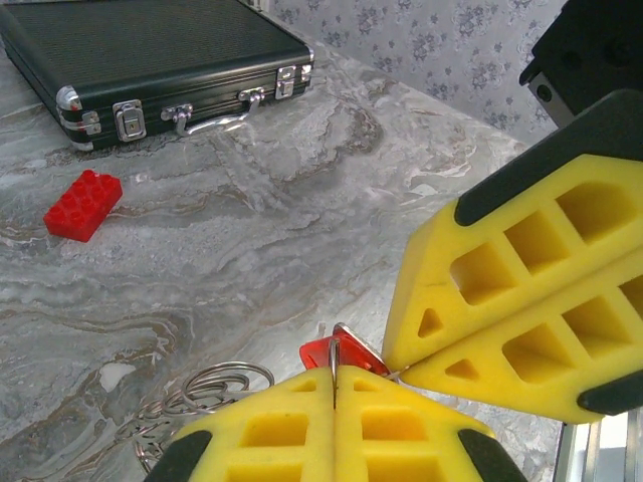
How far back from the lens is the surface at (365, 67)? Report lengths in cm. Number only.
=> 65.1
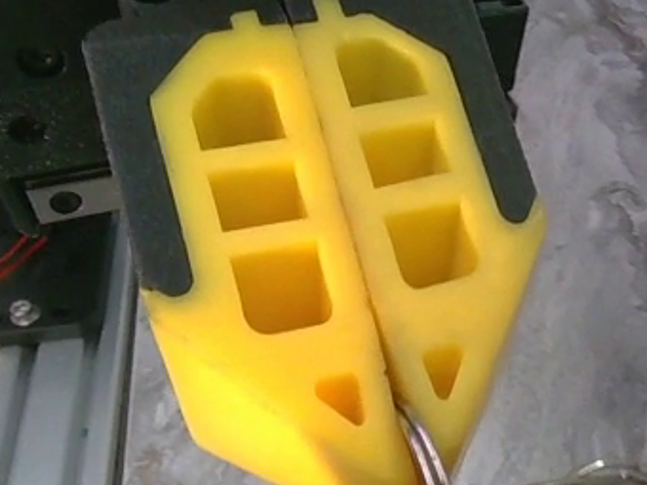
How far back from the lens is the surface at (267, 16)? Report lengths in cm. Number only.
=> 10.3
